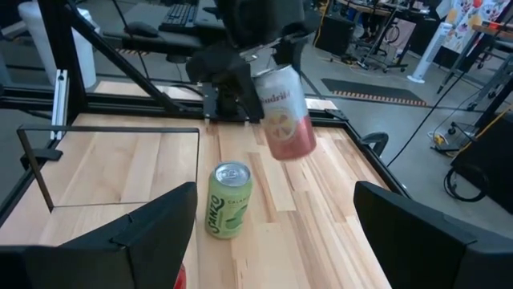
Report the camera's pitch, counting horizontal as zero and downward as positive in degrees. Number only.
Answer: 37
